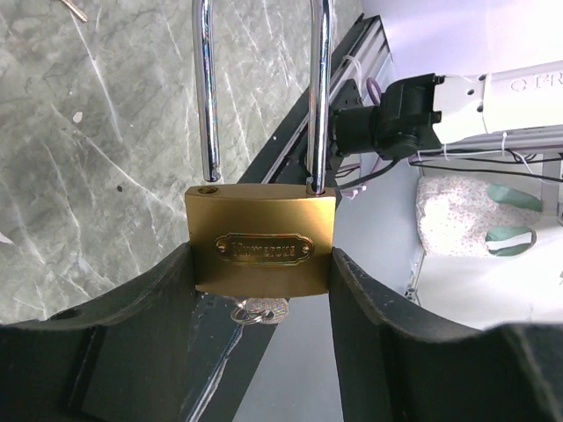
For pixel (372, 66) and pixel (152, 17), which is farther from the camera? Answer in JSON. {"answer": "pixel (372, 66)"}
Next, the distance between the brass padlock at (261, 239) and pixel (30, 206). (Unit: inches) Answer in JSON. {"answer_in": 6.5}
